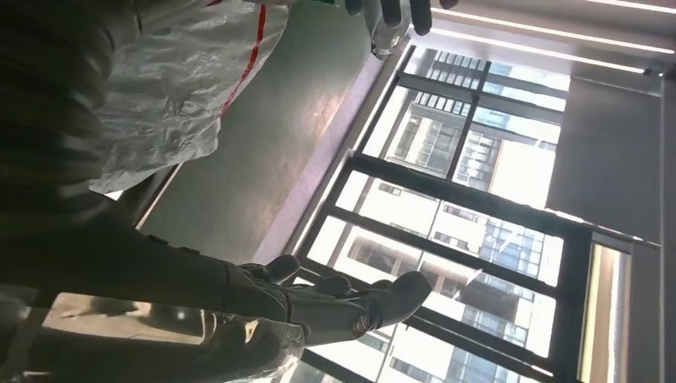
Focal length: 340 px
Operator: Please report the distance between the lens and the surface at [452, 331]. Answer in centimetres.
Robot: I'd estimate 209 cm.
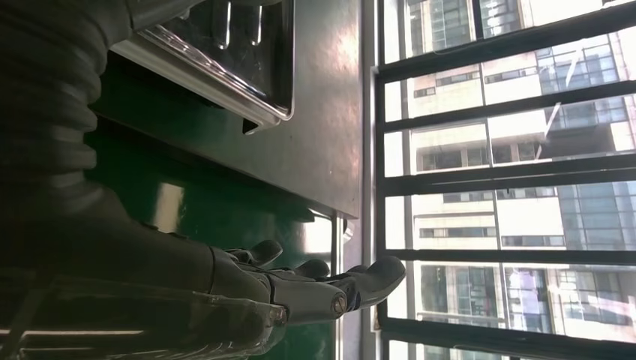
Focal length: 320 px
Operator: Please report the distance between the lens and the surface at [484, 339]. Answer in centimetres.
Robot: I'd estimate 176 cm.
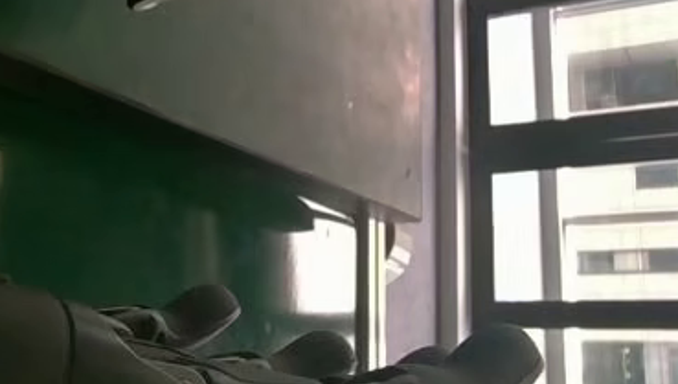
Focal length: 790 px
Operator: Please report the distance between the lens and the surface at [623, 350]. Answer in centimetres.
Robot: I'd estimate 209 cm.
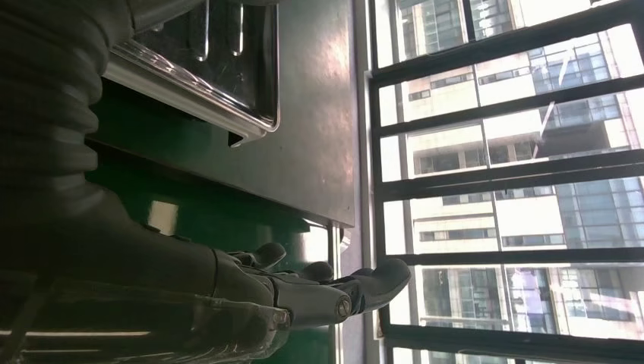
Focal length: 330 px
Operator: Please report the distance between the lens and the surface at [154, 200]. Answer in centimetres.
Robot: I'd estimate 29 cm.
